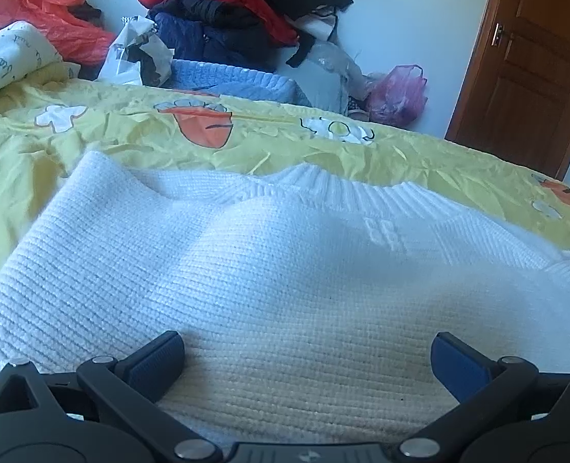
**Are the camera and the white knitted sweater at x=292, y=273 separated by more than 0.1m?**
yep

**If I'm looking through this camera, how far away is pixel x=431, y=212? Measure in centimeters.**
30.6

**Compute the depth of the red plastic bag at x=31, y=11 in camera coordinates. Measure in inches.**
20.8

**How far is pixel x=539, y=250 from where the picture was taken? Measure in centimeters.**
27.8

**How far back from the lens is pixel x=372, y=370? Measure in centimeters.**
14.5

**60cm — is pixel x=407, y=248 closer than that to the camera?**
yep

